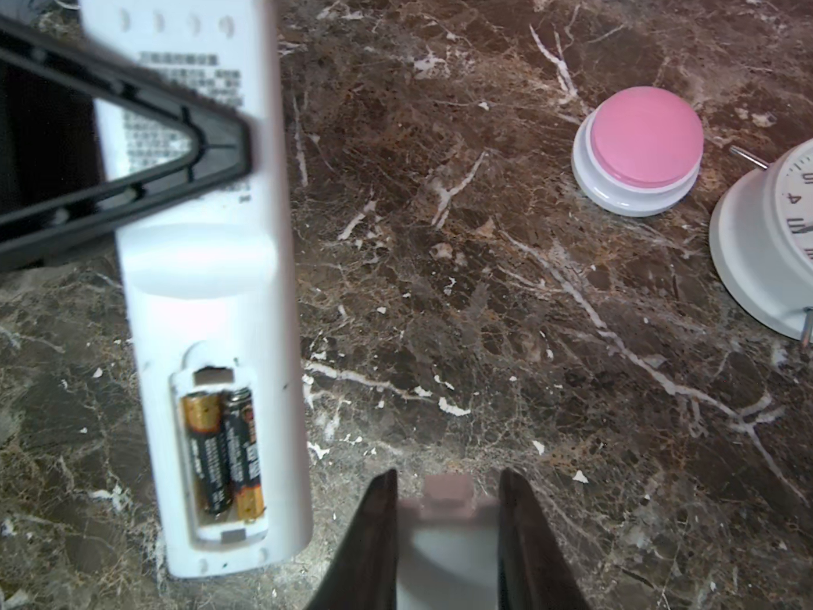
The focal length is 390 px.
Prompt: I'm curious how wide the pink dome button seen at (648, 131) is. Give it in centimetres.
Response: Roughly 7.1 cm.

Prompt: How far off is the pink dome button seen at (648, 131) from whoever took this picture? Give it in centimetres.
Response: Roughly 26.1 cm.

